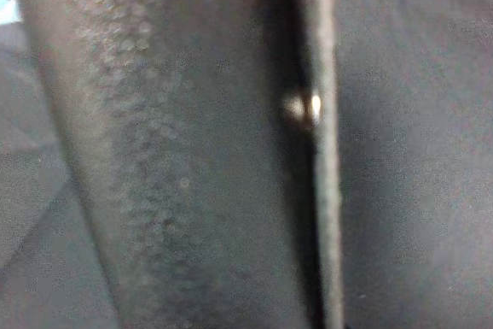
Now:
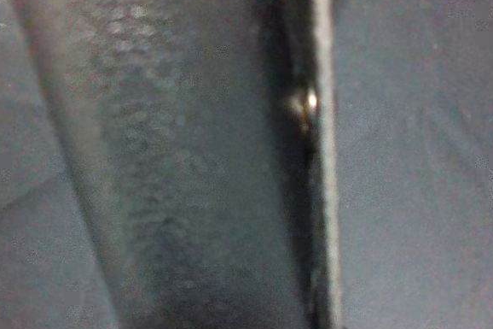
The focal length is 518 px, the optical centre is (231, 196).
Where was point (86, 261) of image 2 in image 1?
[108, 290]
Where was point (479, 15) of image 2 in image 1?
out of view
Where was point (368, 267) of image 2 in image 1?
[409, 196]
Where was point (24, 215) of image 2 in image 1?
[30, 267]
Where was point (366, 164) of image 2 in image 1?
[369, 84]
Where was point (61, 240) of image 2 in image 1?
[76, 278]
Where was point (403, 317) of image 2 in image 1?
[468, 237]
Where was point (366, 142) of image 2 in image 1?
[360, 59]
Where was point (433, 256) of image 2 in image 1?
[483, 159]
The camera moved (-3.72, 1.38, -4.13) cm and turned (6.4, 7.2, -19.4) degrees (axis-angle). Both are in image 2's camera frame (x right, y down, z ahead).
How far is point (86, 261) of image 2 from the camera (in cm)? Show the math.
Same point in image 1: (108, 290)
Lens distortion: small
Without the rotation = (108, 290) rotated by (-6.4, -7.2, 19.4) degrees = (-2, 294)
Parallax in x = -2 - 86 = -88 px
Pixels from centre = -2 - 231 = -233 px
Depth = (focal length · move right - pixels from centre · move ahead) / parallax = (518 · (-3.72) - (-233) · (-4.13)) / (-88) = (-1926.96 - 962.29) / (-88) = -2889.25 / (-88) = 32.8 cm
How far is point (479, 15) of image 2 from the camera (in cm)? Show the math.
Same point in image 1: out of view, so can't triangulate
Estimated depth ≈ 32.5 cm
